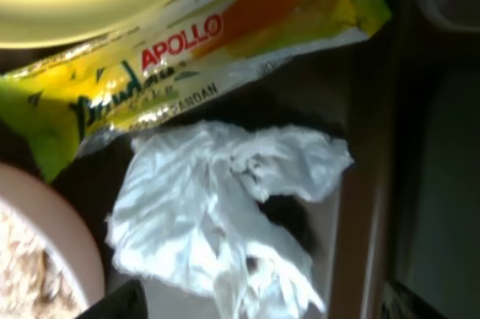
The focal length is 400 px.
**Of the two upright gridlines in a rule-of-thirds overlay, which one, left or right, is closer to the white bowl at (46, 215)?**
left

**To slide the white bowl at (46, 215) toward the centre of the photo, which side of it should you push on, left or right?**
left

